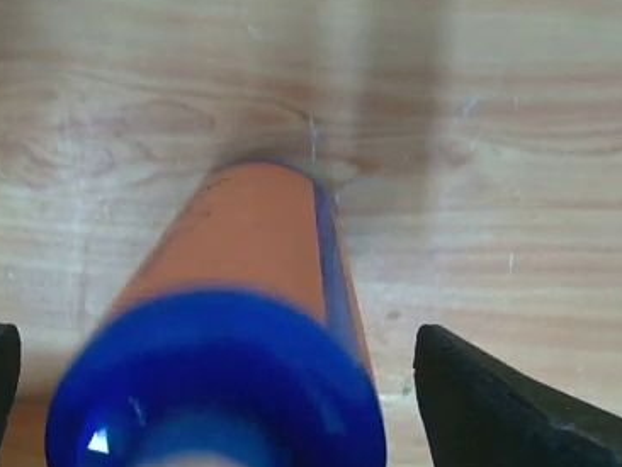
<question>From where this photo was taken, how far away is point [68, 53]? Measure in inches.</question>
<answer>8.3 in.</answer>
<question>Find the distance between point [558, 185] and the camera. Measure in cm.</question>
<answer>Somewhere near 22.6 cm.</answer>
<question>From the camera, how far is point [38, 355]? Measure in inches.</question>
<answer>That's 9.6 in.</answer>
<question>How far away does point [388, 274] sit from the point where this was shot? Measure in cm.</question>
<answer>Maybe 23.4 cm.</answer>
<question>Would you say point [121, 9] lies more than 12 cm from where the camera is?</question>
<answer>Yes</answer>
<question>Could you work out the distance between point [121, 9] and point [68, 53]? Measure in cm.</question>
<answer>They're about 2.3 cm apart.</answer>
